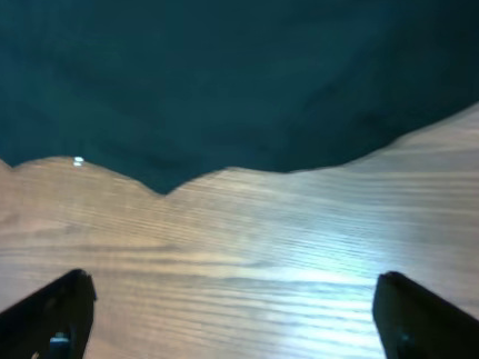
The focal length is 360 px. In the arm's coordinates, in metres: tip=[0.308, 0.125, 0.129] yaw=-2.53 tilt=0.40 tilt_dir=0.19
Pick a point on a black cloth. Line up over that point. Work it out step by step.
Black cloth: at (176, 69)
Going straight down, the gripper lands at: (316, 158)
Error right in the image ≈ -0.097 m
Error up in the image ≈ 0.052 m
Image right, in the arm's axes = (cos(yaw), sin(yaw)) = (cos(-2.53), sin(-2.53)) = (-0.819, -0.574)
Image up, in the arm's axes = (-sin(yaw), cos(yaw)) = (0.574, -0.819)
Move = error right · image right + error up · image up = -0.097 · (-0.819, -0.574) + 0.052 · (0.574, -0.819) = (0.109, 0.013) m
Target = tip + move = (0.308, 0.125) + (0.109, 0.013) = (0.417, 0.138) m
Length of the move = √(0.109² + 0.013²) = 0.110 m
Lined up already (within 0.02 m)? 0.110 ≥ 0.02, so no
